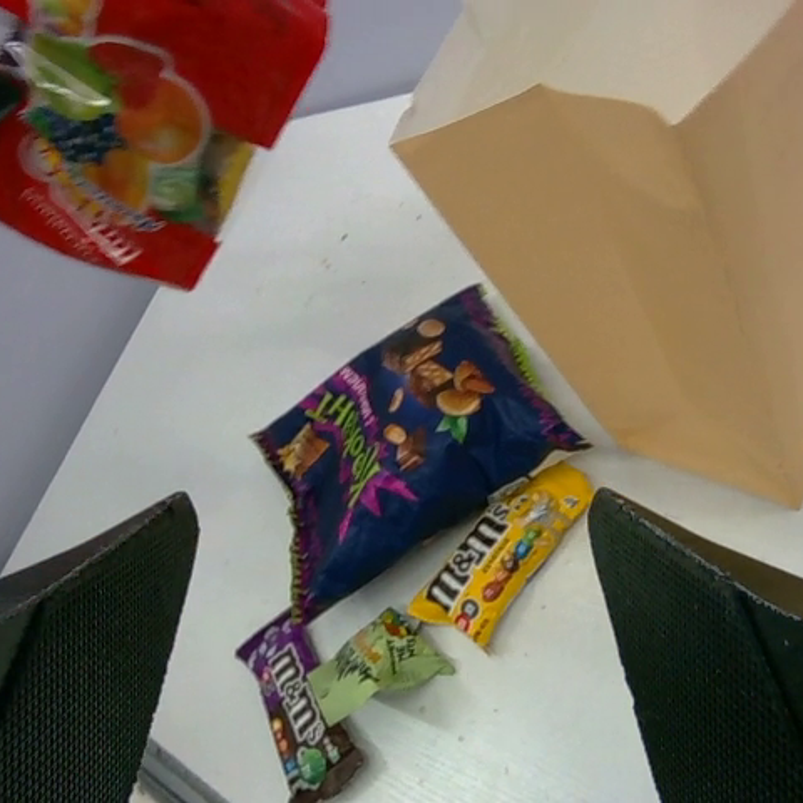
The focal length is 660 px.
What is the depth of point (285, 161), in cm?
83.9
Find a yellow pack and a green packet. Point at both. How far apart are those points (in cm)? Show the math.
Yellow pack: at (514, 536), depth ≈ 41.3 cm
Green packet: at (388, 656), depth ≈ 40.2 cm
Difference in the image plane ≈ 10.6 cm
Depth difference = 41.3 - 40.2 = 1.1 cm
Total distance = √(difference in the image plane² + depth difference²) = √(10.6² + 1.1²) = 10.7 cm
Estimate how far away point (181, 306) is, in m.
0.814
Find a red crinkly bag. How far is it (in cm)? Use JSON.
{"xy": [116, 168], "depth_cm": 27.5}
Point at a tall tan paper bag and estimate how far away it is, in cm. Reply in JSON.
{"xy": [708, 268], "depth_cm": 20.4}
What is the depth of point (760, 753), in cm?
8.0
